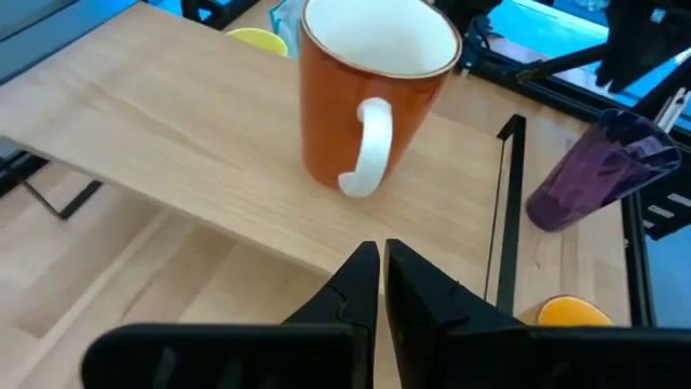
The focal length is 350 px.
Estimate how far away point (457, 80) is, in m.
0.64
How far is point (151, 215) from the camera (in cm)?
39.1
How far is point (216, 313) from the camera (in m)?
0.35
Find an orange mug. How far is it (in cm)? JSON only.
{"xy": [380, 47], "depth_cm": 22.5}
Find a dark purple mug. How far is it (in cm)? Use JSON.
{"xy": [624, 155], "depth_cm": 35.2}
